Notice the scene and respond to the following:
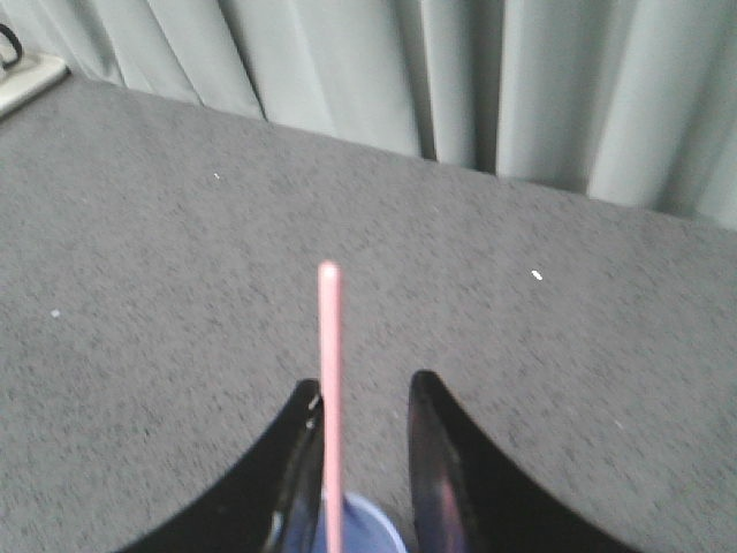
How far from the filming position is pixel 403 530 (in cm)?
32.9

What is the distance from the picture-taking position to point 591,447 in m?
0.345

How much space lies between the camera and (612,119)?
442mm

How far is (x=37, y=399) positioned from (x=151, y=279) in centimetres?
12.6

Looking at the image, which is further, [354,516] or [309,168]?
[309,168]

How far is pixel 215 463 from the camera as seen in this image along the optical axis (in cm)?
37.3

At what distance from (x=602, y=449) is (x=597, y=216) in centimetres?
20.4

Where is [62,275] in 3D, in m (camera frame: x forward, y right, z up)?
(0.516, -0.273, -0.012)

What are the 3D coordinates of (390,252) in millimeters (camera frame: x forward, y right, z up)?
(478, 22, 9)

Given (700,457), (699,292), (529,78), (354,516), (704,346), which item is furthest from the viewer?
(529,78)

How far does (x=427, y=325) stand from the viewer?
0.423m

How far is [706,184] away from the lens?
0.462 meters

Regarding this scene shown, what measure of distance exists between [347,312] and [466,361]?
0.101 metres

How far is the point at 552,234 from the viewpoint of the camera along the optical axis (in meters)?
0.465

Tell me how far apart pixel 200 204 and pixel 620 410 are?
40.6 centimetres

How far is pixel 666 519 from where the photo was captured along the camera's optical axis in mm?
313

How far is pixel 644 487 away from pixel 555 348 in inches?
3.98

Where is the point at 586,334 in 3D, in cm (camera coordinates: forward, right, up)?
(39.8, 15.5, -5.0)

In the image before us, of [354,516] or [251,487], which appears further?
[354,516]

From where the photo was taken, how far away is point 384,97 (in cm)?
52.8

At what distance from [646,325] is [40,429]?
435 millimetres

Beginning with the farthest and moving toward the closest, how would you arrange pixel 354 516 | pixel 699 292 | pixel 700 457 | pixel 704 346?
pixel 699 292 → pixel 704 346 → pixel 700 457 → pixel 354 516

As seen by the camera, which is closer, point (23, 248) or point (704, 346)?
point (704, 346)
